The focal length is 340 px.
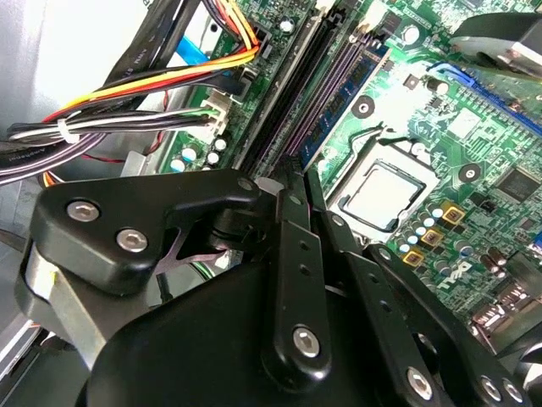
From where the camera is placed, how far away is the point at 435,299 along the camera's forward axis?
0.110 metres

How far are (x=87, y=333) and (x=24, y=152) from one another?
0.099 metres

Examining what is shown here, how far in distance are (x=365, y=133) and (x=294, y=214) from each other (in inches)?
3.42

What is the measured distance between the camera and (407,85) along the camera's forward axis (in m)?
0.167

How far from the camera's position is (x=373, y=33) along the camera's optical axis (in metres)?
0.147

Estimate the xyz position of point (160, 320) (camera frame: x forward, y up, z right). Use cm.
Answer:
(6.4, -2.3, -2.1)

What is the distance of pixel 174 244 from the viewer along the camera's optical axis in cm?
9.9

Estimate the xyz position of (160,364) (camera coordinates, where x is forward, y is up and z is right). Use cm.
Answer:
(5.6, -2.7, -1.8)

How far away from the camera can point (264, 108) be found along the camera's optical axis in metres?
0.168

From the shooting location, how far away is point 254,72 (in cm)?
16.4

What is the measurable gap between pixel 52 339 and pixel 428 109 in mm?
234

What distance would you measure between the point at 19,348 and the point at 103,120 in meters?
0.125

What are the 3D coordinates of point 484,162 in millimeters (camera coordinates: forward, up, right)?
(188, 22, 121)

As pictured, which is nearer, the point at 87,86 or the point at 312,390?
the point at 312,390

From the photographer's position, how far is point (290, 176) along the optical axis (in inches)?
5.94

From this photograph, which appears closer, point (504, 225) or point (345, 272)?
point (345, 272)

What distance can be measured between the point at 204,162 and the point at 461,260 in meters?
0.178

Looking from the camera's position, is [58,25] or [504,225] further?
[504,225]

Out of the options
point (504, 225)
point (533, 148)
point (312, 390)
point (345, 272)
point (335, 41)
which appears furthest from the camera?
point (504, 225)

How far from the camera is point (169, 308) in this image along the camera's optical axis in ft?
0.222

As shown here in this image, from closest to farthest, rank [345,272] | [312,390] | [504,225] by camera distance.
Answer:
[312,390], [345,272], [504,225]

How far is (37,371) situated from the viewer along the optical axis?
0.659 ft

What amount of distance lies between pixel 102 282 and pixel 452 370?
8.9 cm
